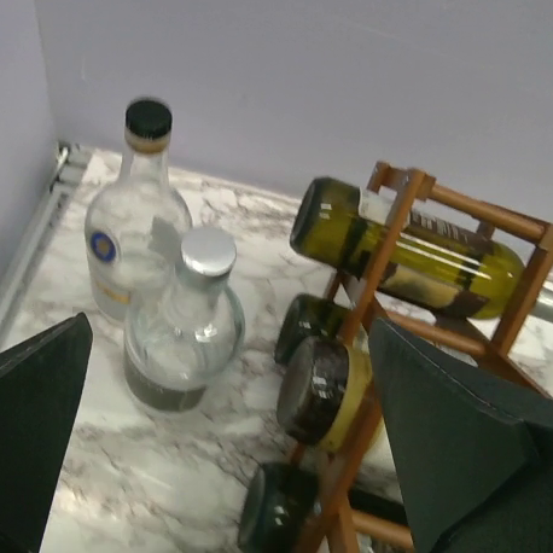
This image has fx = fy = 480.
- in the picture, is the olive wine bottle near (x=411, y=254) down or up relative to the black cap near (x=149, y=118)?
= down
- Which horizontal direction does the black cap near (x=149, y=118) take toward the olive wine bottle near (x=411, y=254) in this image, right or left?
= right
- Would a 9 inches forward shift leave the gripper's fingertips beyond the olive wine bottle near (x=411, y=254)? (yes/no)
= yes
